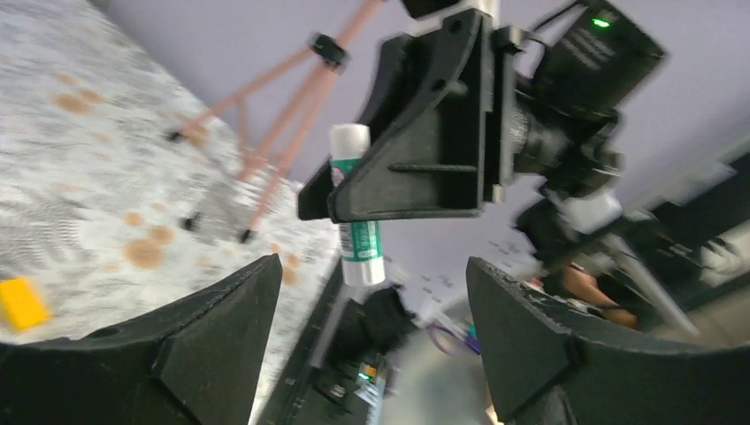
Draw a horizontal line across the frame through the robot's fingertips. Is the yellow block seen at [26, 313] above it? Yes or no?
No.
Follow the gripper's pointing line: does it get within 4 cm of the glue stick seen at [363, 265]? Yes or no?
Yes
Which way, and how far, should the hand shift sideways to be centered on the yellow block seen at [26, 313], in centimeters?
32.5 cm left to line up with the yellow block seen at [26, 313].
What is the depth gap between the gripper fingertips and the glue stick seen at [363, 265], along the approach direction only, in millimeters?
The glue stick seen at [363, 265]: 14 mm.
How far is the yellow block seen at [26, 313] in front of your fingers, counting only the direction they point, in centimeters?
Approx. 7.4 cm.
